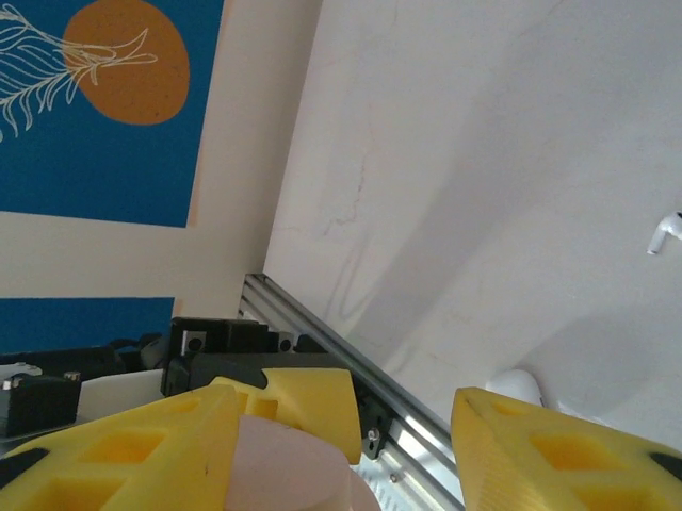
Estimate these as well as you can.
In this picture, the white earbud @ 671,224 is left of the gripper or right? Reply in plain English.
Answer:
To bring the tool in line with the white earbud @ 671,224, nudge it right.
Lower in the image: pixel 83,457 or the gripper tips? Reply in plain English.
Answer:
Pixel 83,457 is lower in the image.
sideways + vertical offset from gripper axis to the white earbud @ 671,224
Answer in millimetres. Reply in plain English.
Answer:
To center the white earbud @ 671,224 on the tool axis, the gripper moves 217 millimetres right and 32 millimetres down.
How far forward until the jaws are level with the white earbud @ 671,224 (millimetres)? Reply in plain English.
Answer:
The approach depth from the fingertips to the white earbud @ 671,224 is about 187 millimetres.
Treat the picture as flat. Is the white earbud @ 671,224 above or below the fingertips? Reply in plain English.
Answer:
In the picture, the white earbud @ 671,224 is above the fingertips.
